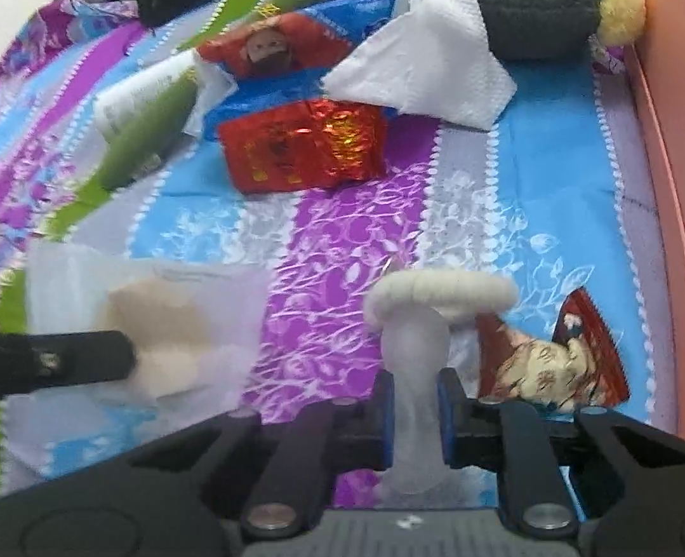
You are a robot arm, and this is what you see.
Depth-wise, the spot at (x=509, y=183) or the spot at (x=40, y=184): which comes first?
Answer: The spot at (x=509, y=183)
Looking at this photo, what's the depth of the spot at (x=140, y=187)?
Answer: 329 mm
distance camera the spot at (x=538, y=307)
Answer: 202 mm
